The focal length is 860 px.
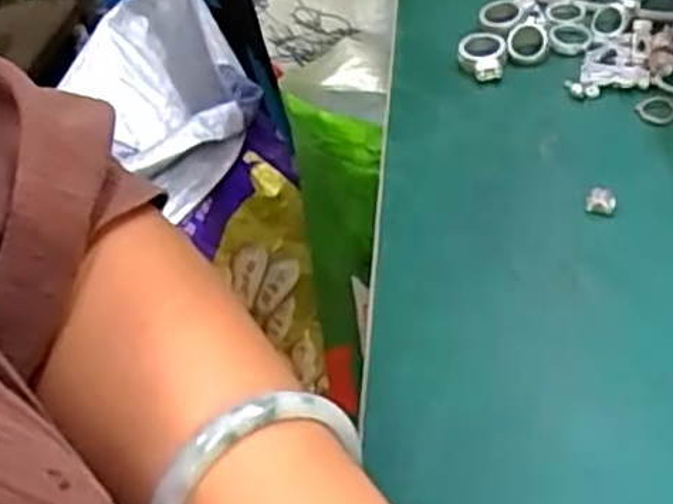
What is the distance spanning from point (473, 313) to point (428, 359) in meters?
0.03

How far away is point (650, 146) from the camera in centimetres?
38.1

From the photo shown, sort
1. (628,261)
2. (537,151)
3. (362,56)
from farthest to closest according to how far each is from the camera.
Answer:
(362,56) > (537,151) > (628,261)

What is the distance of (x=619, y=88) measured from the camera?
0.41m

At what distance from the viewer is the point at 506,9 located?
464 millimetres

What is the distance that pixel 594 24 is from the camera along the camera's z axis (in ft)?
1.48

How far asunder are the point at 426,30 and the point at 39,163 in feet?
0.86

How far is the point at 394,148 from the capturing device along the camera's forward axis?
42.1cm

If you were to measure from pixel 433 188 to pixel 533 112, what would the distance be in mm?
69

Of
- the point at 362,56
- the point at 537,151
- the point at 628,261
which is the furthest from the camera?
the point at 362,56

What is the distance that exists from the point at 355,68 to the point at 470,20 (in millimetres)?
216

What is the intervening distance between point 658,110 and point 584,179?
0.06 meters

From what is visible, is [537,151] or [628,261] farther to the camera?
[537,151]

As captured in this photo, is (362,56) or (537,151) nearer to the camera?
(537,151)

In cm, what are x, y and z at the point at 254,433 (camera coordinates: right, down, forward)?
(-2.1, 5.0, 25.3)

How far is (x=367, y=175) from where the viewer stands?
586mm

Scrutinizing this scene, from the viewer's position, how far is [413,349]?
32.9 centimetres

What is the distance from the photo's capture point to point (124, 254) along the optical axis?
0.30m

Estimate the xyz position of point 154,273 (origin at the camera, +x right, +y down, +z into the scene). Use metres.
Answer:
(-0.057, 0.006, 0.296)

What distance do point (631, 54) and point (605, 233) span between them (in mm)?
129

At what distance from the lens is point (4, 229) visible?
0.27m

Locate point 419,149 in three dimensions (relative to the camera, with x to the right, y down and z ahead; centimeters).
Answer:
(4.2, -5.1, 41.7)
